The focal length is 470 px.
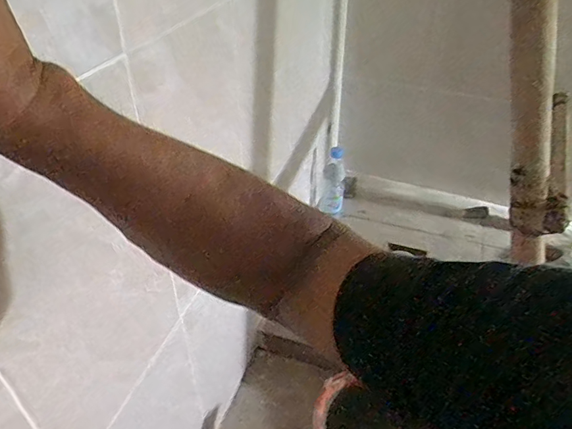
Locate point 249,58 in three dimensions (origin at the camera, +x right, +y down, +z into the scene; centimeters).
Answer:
(-5.7, -24.4, 73.4)

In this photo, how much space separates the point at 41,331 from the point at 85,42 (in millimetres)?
267

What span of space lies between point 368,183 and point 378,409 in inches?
33.60

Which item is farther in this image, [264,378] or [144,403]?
[264,378]

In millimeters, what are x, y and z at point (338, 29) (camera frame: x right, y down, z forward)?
(140, -500, 1263)

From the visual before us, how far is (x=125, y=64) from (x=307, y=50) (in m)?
0.710

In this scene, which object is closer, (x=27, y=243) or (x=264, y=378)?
(x=27, y=243)

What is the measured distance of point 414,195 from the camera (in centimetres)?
149.4

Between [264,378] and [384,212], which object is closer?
[264,378]

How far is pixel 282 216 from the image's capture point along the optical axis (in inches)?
14.01

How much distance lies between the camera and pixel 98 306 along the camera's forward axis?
504 mm

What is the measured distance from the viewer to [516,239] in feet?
3.245

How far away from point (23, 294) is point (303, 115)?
2.909 feet

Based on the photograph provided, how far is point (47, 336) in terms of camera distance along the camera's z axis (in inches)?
17.44

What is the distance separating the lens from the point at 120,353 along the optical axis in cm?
56.9

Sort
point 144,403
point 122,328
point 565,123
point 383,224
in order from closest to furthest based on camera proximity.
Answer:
point 122,328, point 144,403, point 565,123, point 383,224

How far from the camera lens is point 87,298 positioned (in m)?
0.483

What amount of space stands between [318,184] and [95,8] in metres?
0.951

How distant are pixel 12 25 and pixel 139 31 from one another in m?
0.237

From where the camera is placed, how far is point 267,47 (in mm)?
836

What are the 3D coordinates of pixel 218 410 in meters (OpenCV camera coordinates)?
(-0.136, 0.393, 0.940)

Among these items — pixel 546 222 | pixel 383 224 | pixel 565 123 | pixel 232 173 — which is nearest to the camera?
pixel 232 173

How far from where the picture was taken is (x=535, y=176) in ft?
2.853
